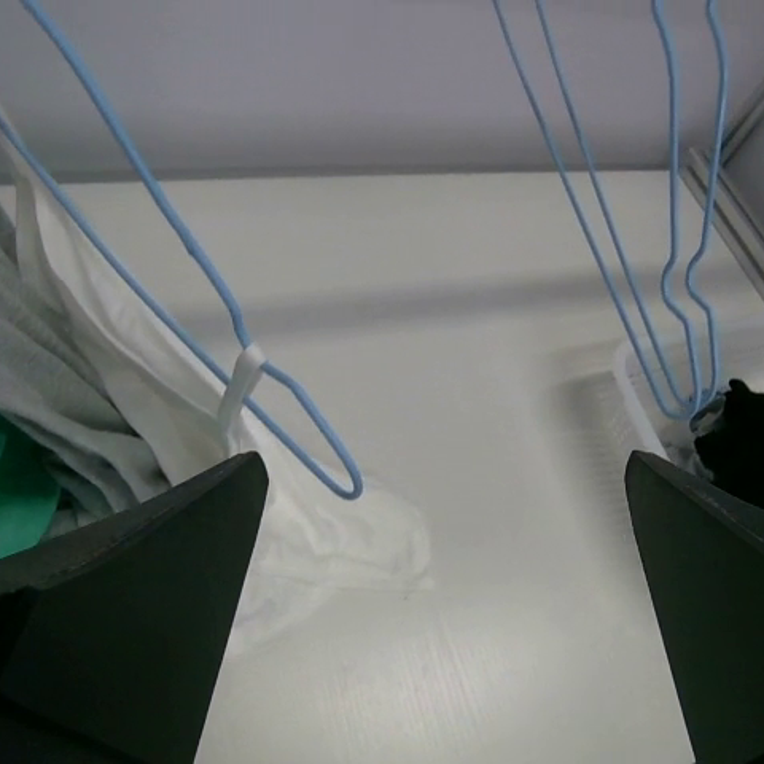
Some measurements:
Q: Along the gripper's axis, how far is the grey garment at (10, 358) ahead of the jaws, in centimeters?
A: 11.5cm
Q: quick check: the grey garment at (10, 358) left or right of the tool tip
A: left
